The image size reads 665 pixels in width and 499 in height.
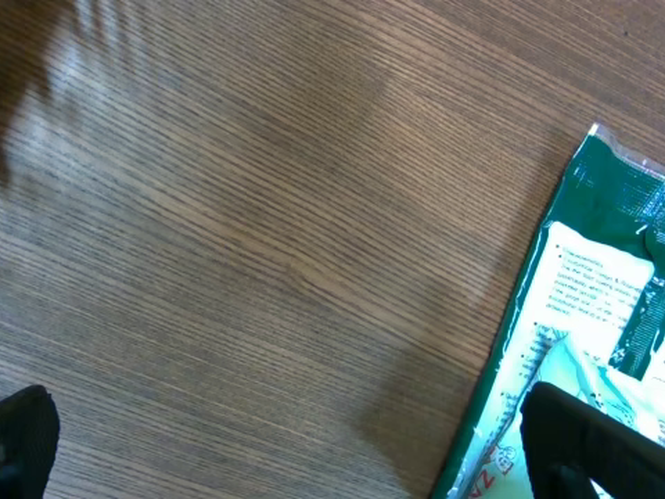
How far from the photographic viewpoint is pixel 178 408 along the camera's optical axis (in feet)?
0.600

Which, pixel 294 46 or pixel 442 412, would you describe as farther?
pixel 442 412

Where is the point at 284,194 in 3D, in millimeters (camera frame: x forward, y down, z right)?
(190, -23, -21)

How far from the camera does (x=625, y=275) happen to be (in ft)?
0.703

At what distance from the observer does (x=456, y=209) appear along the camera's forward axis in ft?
0.683

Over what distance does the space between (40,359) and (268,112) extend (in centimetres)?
13.7

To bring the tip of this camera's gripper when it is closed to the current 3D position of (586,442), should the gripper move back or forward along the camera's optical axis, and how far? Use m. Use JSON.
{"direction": "back", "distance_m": 0.021}

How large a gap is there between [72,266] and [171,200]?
0.047 m

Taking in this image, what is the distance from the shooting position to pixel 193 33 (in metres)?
0.179

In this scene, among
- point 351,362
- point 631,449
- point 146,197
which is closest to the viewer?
point 631,449

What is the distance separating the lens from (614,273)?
214 mm

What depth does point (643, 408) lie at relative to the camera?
0.205m

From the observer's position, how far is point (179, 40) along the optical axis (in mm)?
178

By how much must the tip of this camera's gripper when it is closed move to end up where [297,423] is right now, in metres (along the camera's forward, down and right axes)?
(0.100, 0.042, -0.006)

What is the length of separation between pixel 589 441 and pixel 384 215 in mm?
136

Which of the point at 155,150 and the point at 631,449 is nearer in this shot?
the point at 631,449

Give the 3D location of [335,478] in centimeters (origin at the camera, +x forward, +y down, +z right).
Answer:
(20.0, 10.2, 0.1)

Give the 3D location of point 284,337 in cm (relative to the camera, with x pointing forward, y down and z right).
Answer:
(19.2, 3.8, -2.1)

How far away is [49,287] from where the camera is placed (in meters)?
0.170

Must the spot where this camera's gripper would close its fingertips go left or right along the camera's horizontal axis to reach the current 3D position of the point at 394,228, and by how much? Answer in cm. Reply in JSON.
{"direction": "right", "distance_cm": 3.6}

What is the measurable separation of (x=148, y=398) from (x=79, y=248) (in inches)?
2.67

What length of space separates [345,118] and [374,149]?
18 mm

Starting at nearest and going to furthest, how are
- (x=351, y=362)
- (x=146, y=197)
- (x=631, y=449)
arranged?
(x=631, y=449), (x=146, y=197), (x=351, y=362)

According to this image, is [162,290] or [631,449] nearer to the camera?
[631,449]

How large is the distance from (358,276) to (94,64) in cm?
13.9

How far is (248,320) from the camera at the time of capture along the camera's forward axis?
7.42 inches

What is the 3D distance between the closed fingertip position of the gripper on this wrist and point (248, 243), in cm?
10.3
